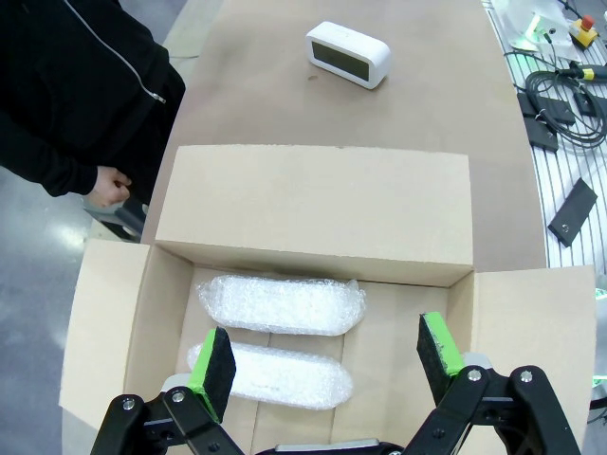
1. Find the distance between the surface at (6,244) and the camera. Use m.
1.772 m
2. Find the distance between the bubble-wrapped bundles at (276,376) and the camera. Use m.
0.329 m
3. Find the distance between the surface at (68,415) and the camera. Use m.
1.301 m
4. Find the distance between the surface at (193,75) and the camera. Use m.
0.597 m
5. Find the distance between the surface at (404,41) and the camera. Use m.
0.544 m
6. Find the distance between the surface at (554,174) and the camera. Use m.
0.567 m
